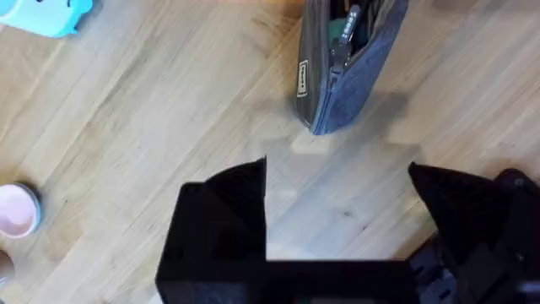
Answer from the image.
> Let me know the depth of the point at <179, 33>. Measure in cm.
approximately 39.1 centimetres
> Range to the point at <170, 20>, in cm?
approximately 39.1 centimetres
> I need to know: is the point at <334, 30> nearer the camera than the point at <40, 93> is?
yep
